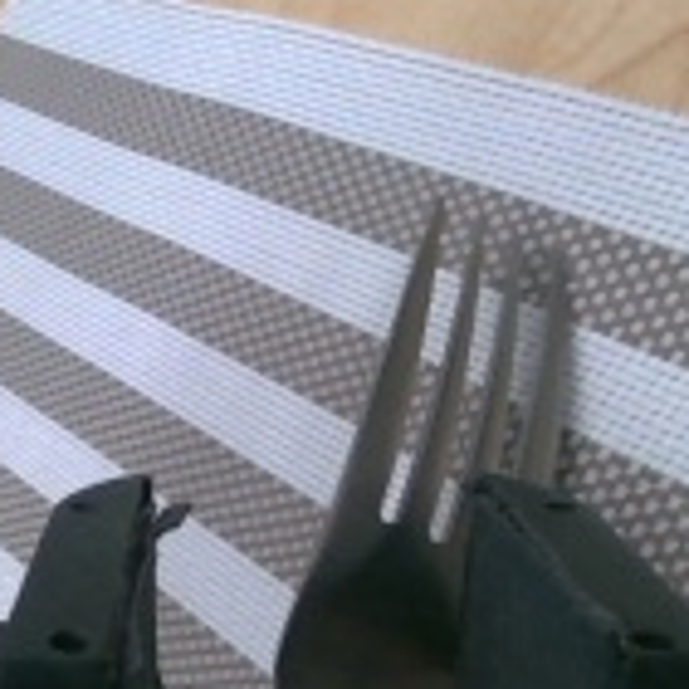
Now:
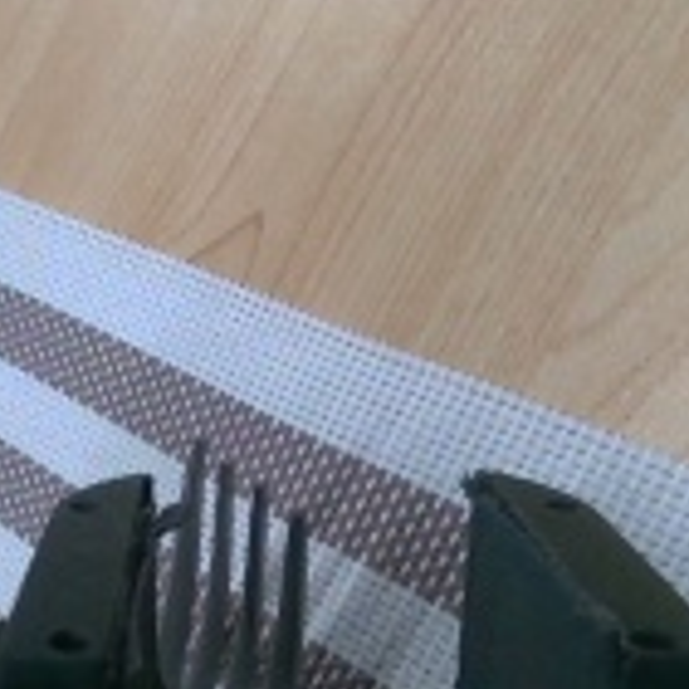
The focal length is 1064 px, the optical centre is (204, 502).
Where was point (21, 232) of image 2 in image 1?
[337, 71]
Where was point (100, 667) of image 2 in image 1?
on the gripper
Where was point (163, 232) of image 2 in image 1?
[547, 55]
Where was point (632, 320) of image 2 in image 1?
out of view
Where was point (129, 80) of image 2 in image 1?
out of view
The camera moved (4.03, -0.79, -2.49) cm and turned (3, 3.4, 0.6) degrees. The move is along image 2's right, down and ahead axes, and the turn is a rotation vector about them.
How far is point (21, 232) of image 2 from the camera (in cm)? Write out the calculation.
In image 1: (337, 71)
Lens distortion: small
Without the rotation = (337, 71) rotated by (-3, -3.4, -0.6) degrees = (267, 136)
Parallax in x = 267 - 21 = 246 px
Pixels from centre = 267 - 204 = 63 px
Depth = (focal length * move right - pixels from centre * move ahead) / parallax = (1064 * 4.03 - 63 * (-2.49)) / 246 = (4287.92 - (-156.87)) / 246 = 4444.79 / 246 = 18.1 cm
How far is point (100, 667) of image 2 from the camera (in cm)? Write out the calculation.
In image 1: it moves with the camera, so can't triangulate
Depth ≈ 7.5 cm
